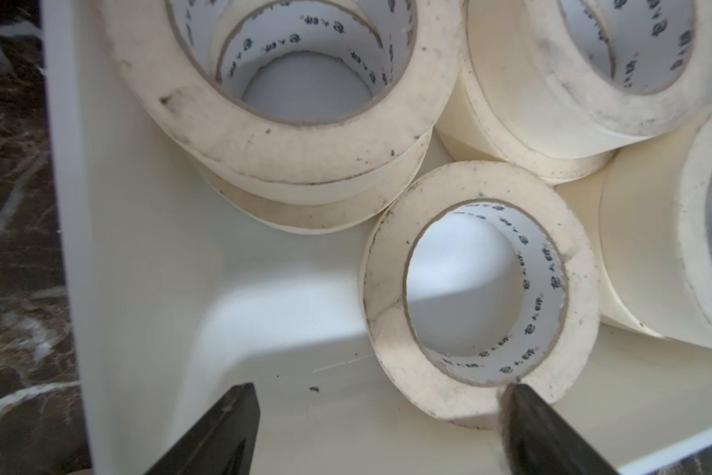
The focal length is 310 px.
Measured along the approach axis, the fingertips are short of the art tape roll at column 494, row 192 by 7.9 centimeters.
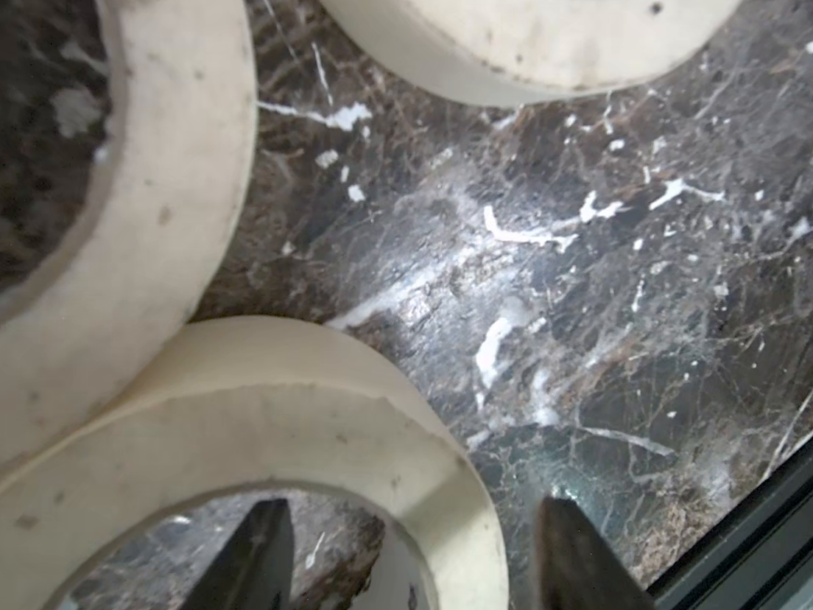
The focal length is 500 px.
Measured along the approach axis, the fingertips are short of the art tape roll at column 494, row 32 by 3.3 centimeters.
